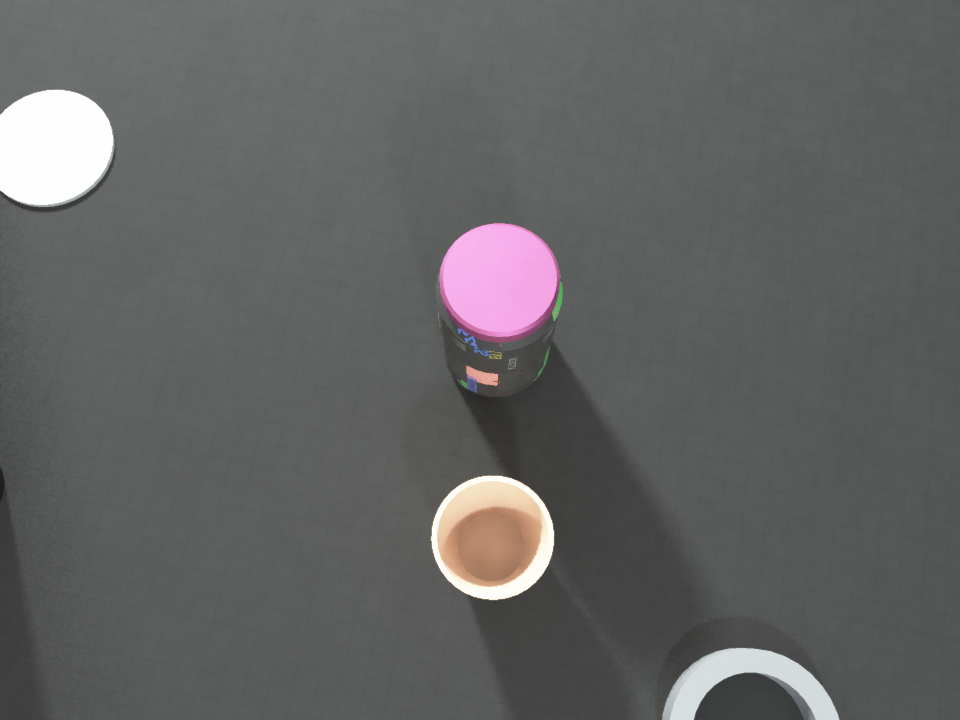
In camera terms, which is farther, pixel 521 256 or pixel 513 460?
pixel 513 460

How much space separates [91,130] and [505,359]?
0.369 metres

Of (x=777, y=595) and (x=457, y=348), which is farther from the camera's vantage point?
(x=777, y=595)

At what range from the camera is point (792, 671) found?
22.69 inches

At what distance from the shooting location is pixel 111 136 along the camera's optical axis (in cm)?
69.4

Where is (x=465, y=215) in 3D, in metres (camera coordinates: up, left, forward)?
(0.103, 0.010, 0.683)

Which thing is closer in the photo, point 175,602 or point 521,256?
point 521,256

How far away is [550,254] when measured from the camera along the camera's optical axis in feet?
1.737

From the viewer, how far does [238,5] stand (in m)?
0.729

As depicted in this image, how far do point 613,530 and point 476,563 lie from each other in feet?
0.300

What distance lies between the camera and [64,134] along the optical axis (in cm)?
69.5

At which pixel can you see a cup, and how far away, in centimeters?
[492, 537], 61.7 centimeters

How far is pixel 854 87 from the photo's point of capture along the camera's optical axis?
0.711 meters

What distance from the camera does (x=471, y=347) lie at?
541 millimetres

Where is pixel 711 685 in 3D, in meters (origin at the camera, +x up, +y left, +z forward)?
(-0.195, -0.139, 0.574)

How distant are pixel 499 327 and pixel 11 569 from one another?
1.179 feet

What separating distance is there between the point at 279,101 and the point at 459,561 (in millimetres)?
359

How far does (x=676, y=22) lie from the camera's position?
726 millimetres
